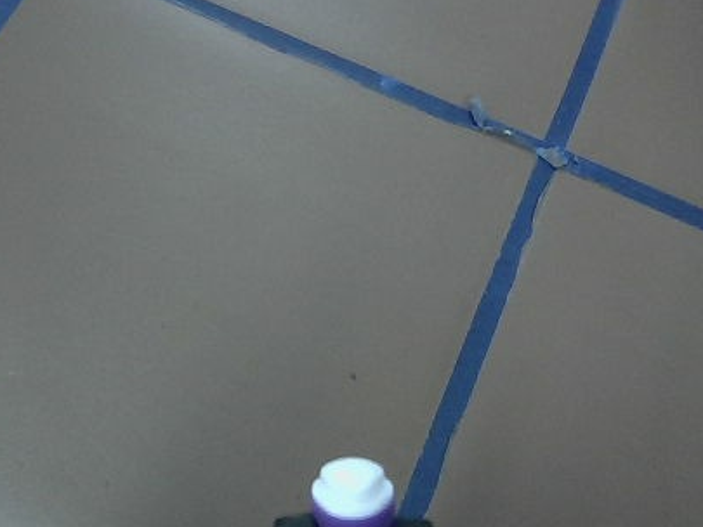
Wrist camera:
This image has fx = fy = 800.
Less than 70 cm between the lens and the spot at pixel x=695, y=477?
yes
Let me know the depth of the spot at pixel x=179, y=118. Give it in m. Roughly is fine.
I'd say 0.34 m.
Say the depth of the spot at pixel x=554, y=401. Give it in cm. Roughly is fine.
Looks like 32 cm.
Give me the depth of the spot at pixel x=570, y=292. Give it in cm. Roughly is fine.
Its depth is about 34 cm.
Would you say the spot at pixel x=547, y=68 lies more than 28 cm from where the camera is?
yes
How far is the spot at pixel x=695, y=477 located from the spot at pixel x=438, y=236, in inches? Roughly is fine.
That's roughly 5 in.
